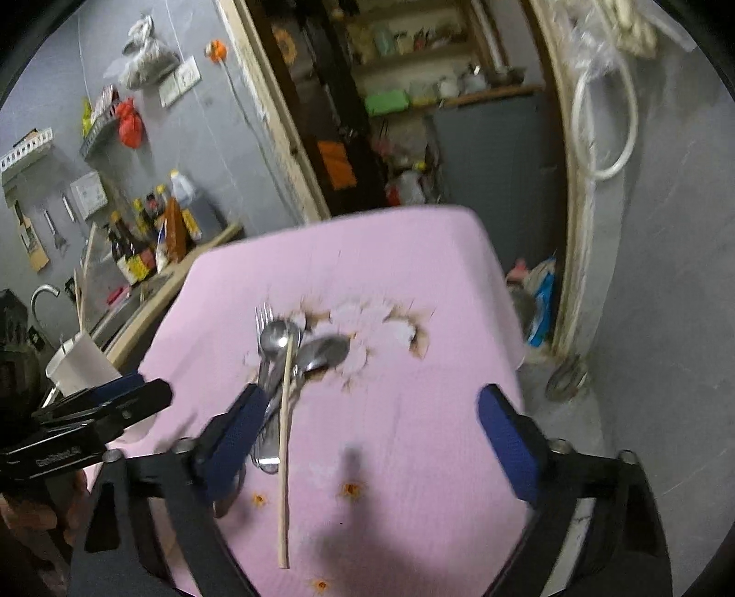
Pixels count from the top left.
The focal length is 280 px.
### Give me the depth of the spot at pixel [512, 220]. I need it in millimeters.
951 mm.

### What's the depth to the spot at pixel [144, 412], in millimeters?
118 mm.

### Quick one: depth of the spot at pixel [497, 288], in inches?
9.8 in.

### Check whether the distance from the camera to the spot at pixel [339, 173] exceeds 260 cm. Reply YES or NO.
NO.

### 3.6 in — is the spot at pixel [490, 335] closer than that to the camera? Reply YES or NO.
NO.

